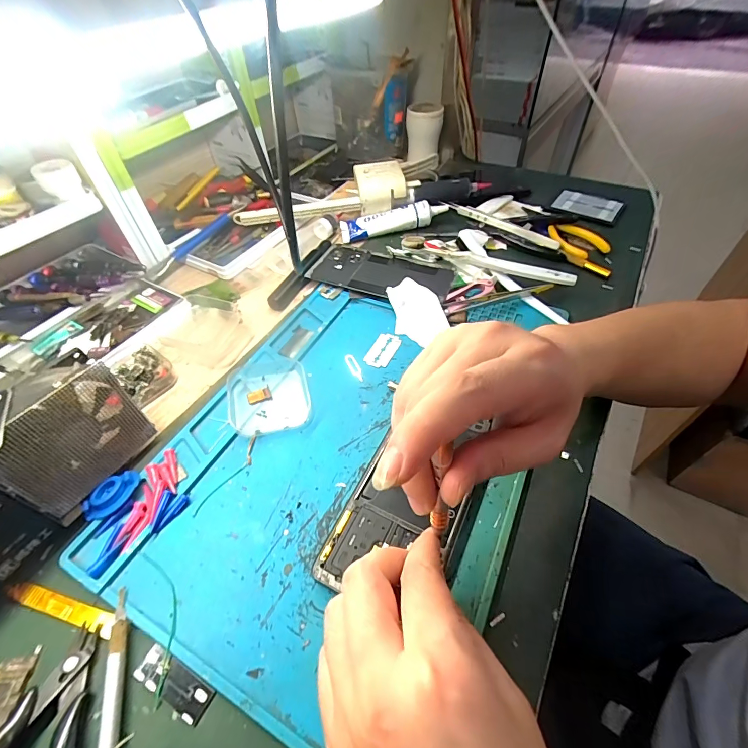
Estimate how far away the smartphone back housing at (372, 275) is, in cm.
41.6
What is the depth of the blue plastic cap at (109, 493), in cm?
26.2
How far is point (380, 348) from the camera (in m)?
0.348
